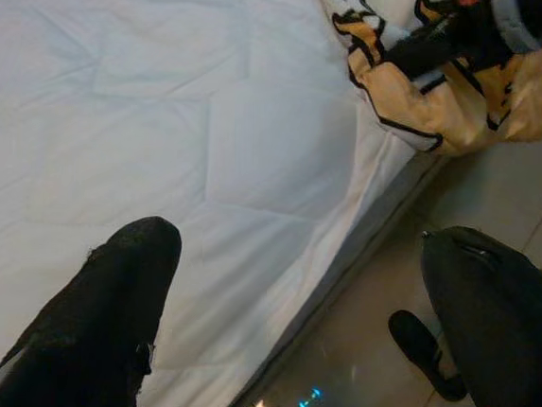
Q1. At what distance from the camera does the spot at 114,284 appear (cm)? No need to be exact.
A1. About 7 centimeters

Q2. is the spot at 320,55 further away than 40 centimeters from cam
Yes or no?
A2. No

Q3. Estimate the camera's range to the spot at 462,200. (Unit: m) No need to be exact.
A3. About 0.89 meters

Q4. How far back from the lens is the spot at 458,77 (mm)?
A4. About 313 millimeters

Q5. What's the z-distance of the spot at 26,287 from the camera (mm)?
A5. About 229 millimeters

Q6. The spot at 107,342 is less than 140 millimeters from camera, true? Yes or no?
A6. Yes

